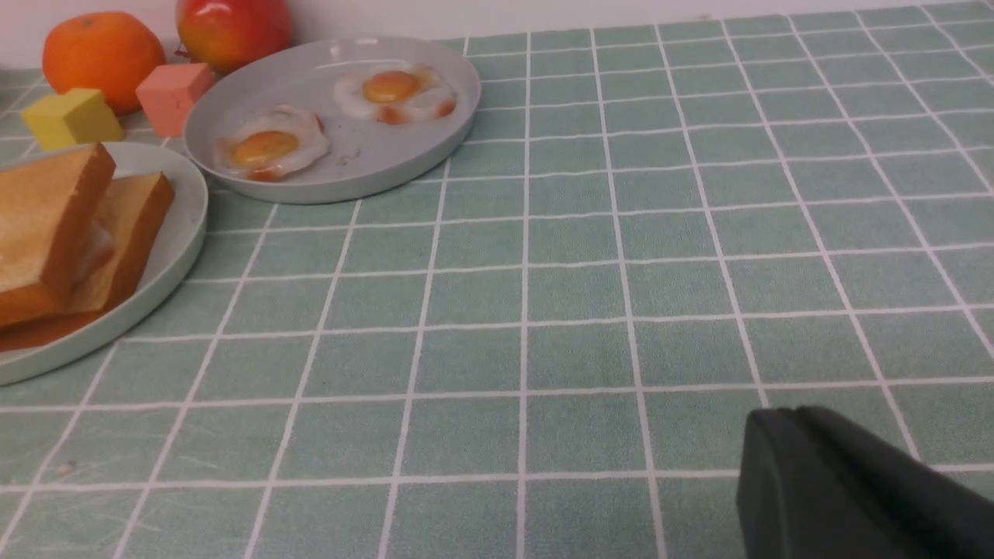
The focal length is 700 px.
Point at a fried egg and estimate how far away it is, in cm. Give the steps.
Position in the image: (394, 94)
Endpoints: (335, 100), (451, 86)
Apparent size = √((451 - 335)² + (100 - 86)²) = 117 px
Real size ≈ 7.8 cm
Depth = focal length × real size / apparent size = 700 × 7.8 / 117 = 46.7 cm
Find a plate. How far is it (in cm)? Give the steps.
Position in the image: (381, 154)
Endpoints: (188, 149), (480, 91)
Apparent size = √((480 - 188)² + (149 - 91)²) = 298 px
Real size ≈ 18.1 cm
Depth = focal length × real size / apparent size = 700 × 18.1 / 298 = 42.5 cm
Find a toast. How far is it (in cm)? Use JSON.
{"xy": [133, 210], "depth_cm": 37.7}
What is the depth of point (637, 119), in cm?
43.7
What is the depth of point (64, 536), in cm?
26.0
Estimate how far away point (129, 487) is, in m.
0.27
